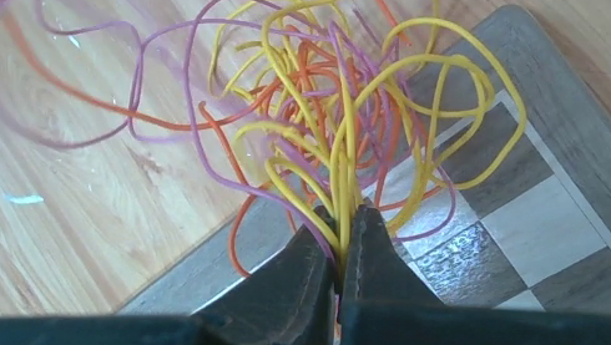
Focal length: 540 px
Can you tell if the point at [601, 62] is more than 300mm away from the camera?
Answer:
No.
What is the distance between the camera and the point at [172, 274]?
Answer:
About 261mm.
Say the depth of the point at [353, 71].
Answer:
About 194mm.
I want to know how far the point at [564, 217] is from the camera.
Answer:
About 173mm.
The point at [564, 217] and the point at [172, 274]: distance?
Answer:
About 176mm.
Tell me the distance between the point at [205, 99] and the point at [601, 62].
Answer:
About 172mm.
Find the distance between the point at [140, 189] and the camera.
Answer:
About 291mm.
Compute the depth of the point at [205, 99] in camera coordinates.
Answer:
About 259mm.
